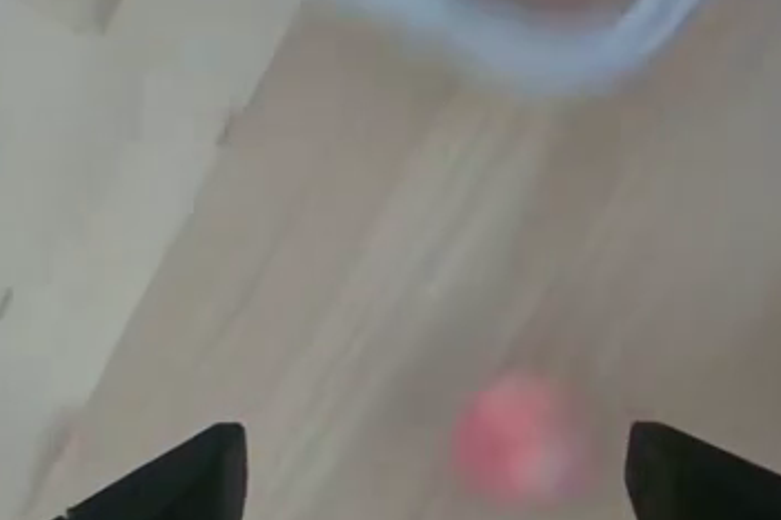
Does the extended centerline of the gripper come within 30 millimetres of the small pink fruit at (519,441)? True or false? false
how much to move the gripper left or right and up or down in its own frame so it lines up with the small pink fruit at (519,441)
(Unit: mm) 26 millimetres to the right, then 32 millimetres down
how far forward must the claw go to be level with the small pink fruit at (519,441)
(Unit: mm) approx. 66 millimetres
